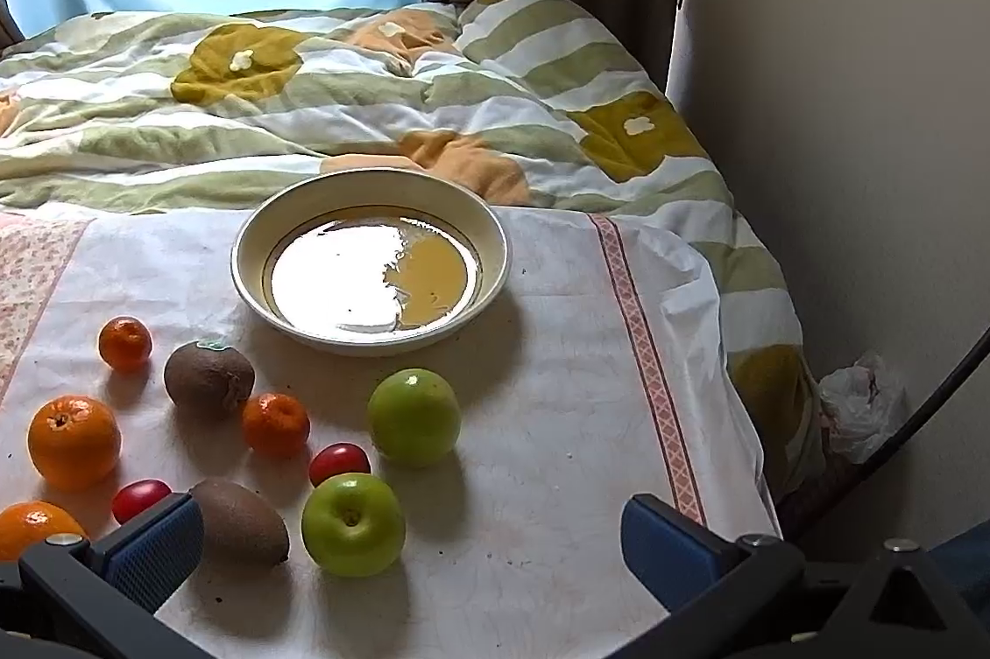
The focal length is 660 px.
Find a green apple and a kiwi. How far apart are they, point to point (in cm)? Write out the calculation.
Green apple: at (351, 520), depth ≈ 31.7 cm
Kiwi: at (210, 378), depth ≈ 37.8 cm
Difference across the image ≈ 11.2 cm
Depth difference = 37.8 - 31.7 = 6.1 cm
Total distance = √(difference across the image² + depth difference²) = √(11.2² + 6.1²) = 12.8 cm
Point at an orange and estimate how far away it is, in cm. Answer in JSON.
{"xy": [74, 437], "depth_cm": 34.4}
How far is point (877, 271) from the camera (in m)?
0.769
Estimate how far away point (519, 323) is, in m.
0.463
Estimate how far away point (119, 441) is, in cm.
37.3
